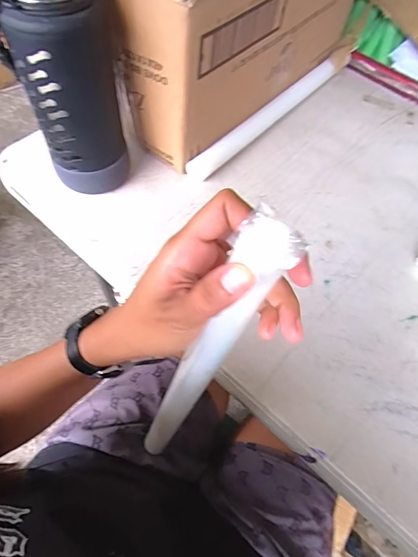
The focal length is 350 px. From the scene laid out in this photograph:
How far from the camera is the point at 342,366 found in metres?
0.380

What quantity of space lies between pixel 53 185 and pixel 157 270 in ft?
1.243

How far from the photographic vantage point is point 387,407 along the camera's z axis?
1.190ft

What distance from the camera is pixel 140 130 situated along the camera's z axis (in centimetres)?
46.9

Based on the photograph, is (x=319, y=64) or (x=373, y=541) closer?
(x=319, y=64)

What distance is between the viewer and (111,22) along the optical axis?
35.2cm

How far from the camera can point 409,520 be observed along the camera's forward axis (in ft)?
1.049

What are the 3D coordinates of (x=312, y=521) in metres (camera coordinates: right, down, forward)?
(0.130, 0.305, 0.439)

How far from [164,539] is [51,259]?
1.075m

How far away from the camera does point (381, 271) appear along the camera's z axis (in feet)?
1.473

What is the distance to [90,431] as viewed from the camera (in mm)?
459

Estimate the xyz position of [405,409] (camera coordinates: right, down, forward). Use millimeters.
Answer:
(204, 136, 362)

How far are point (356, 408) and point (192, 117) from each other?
1.244ft

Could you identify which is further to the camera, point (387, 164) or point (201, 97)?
point (387, 164)

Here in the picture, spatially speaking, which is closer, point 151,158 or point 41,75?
point 41,75

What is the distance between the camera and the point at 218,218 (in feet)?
0.636

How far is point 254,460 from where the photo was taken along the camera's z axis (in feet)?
1.583

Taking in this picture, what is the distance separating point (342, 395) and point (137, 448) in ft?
0.892

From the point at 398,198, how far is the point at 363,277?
0.166 m

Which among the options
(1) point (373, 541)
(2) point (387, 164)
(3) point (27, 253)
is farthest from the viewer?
(3) point (27, 253)

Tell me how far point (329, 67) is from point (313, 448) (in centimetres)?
63.7

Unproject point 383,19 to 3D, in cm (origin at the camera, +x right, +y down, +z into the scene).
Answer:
(36.4, -53.9, 72.7)

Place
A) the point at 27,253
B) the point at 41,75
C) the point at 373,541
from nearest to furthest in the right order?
the point at 41,75, the point at 373,541, the point at 27,253
